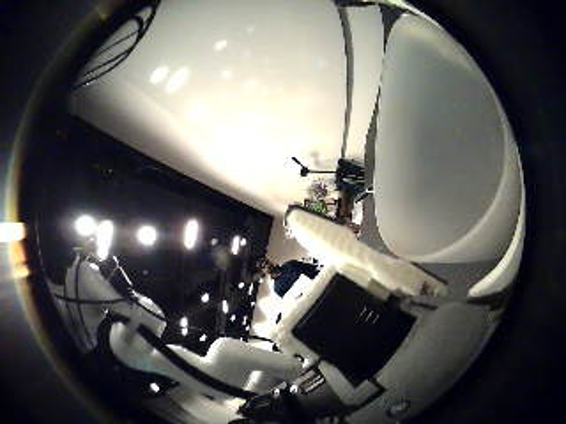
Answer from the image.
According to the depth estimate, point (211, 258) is 3.77 m from the camera.
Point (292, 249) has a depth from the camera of 6.38 m.
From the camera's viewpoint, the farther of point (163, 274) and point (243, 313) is point (243, 313).
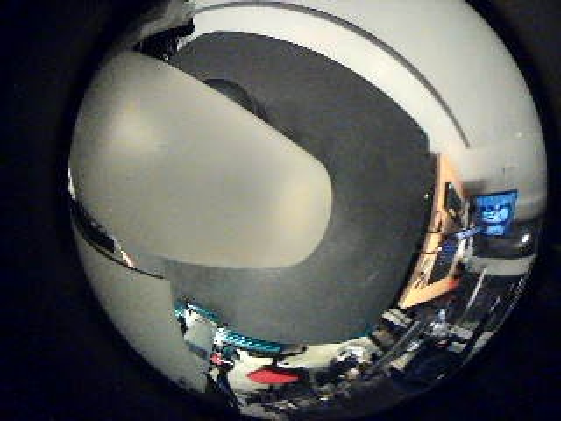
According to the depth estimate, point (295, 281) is 0.23 m from the camera.
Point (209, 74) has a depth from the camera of 0.29 m.
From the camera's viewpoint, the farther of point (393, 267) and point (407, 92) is point (407, 92).
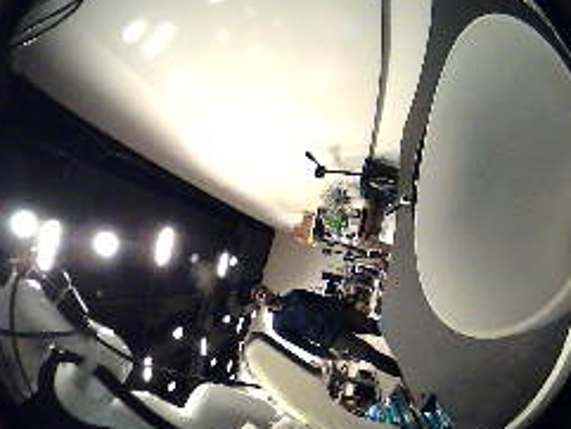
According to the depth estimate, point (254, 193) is 2.78 m from the camera.
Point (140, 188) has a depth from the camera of 2.58 m.
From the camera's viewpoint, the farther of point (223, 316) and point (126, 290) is point (223, 316).
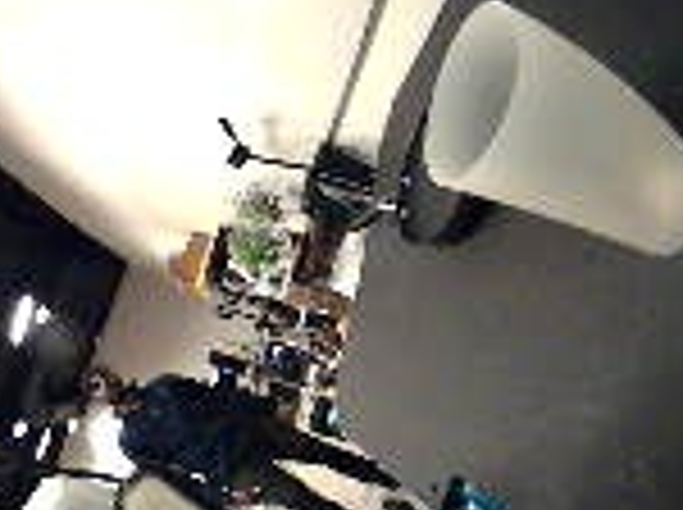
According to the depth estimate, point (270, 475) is 1.68 m from the camera.
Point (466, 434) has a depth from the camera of 0.35 m.
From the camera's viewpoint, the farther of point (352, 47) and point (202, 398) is point (202, 398).
